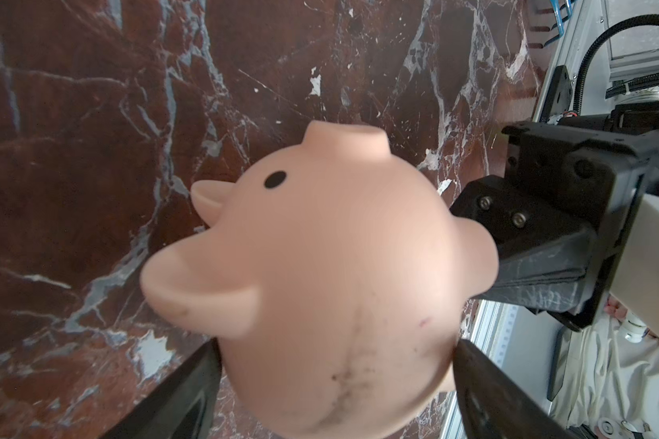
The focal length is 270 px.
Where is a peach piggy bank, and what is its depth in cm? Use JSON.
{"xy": [334, 269], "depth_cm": 7.1}
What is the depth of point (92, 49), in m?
0.102
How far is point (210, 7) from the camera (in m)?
0.123
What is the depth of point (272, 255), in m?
0.073
